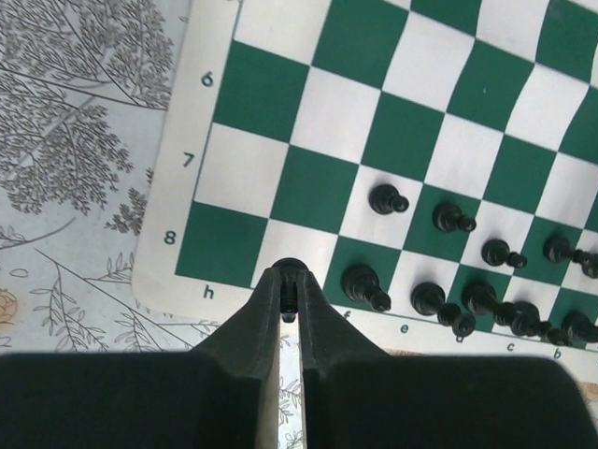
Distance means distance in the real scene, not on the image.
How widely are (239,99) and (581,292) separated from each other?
0.235 m

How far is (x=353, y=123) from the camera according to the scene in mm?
196

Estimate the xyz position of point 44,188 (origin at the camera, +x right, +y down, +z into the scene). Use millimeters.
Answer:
(-112, -16, 175)

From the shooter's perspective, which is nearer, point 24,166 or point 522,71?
point 24,166

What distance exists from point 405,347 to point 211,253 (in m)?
0.123

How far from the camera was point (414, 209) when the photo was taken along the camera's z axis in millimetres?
212

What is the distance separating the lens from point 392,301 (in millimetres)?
221

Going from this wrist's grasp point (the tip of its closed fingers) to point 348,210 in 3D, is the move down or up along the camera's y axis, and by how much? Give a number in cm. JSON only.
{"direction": "up", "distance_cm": 2.7}

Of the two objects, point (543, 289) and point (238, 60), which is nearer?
point (238, 60)

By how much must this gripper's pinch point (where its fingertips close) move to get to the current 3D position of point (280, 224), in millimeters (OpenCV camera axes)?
(-6, -20, 50)

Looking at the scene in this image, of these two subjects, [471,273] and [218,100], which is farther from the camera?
[471,273]

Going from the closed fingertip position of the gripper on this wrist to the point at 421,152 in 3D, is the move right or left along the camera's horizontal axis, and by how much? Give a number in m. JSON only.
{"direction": "right", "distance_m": 0.066}

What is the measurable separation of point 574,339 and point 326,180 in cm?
19.0

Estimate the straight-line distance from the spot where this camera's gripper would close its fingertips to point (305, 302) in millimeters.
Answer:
41

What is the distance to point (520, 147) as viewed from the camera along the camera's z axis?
218 mm

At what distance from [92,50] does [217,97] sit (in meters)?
0.054

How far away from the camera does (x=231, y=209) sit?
19.2 centimetres

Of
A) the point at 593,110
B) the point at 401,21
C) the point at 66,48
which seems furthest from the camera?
the point at 593,110

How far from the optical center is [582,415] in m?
0.030

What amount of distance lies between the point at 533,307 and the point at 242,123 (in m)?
0.197

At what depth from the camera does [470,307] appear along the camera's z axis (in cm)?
22.5

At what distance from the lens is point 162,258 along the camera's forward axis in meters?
0.190

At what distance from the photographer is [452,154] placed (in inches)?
8.29

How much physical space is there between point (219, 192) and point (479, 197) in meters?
0.140

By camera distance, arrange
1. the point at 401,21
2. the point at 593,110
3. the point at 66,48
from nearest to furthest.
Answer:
the point at 66,48 < the point at 401,21 < the point at 593,110

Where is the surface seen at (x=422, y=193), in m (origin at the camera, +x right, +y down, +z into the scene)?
(0.065, -0.016, 0.211)

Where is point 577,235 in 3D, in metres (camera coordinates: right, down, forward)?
(0.167, 0.006, 0.238)
